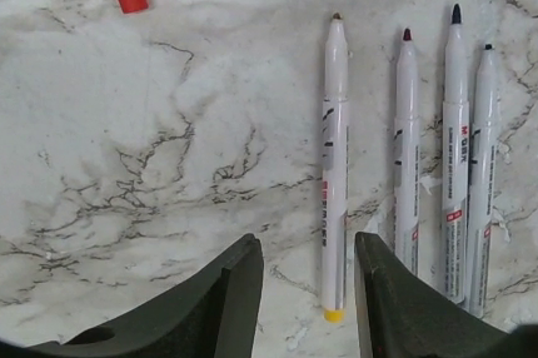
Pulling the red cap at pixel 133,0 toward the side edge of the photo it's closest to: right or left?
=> Left
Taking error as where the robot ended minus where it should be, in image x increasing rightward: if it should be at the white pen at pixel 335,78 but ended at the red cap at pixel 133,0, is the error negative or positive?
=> Negative
